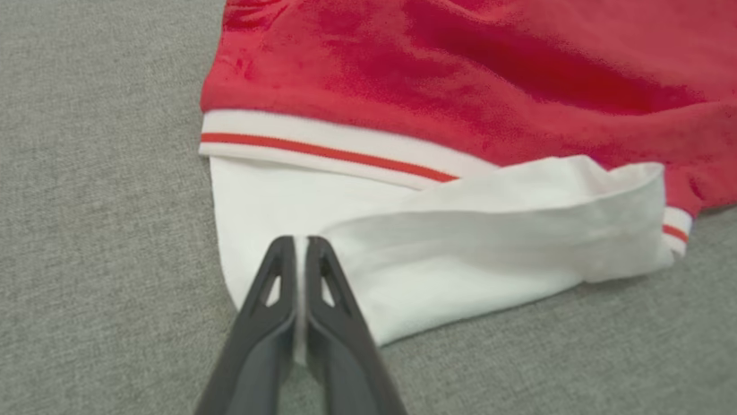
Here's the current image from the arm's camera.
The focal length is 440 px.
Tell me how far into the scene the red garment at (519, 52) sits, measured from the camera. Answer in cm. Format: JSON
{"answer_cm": 15.3}
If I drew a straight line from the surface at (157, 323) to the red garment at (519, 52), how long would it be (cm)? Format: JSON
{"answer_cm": 14.0}
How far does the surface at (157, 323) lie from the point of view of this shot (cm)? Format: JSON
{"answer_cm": 11.4}
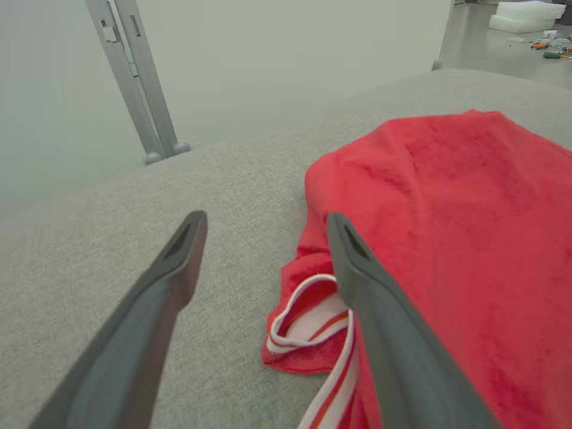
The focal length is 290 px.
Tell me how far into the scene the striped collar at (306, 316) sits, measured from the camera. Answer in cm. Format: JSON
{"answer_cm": 16.5}
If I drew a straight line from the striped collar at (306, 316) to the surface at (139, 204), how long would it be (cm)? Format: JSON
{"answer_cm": 19.8}
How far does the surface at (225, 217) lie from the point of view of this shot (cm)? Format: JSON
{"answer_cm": 24.5}
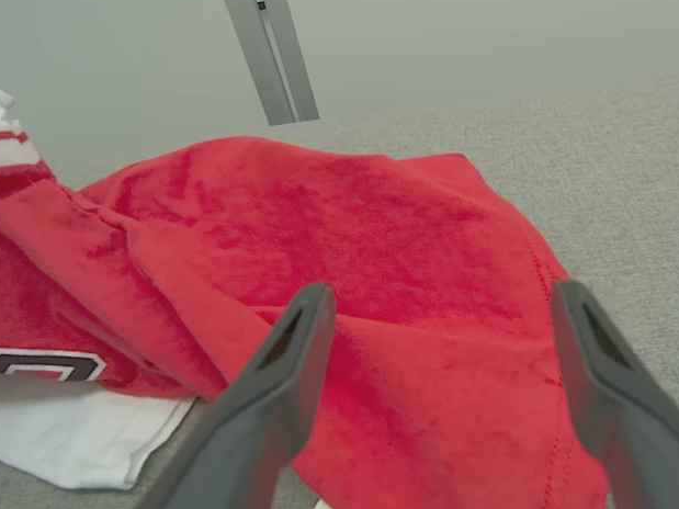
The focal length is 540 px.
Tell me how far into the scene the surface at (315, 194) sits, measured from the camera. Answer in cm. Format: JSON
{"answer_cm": 24.6}
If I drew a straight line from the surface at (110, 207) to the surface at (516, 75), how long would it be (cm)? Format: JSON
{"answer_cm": 61.3}
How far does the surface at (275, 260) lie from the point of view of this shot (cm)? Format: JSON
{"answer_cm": 24.5}
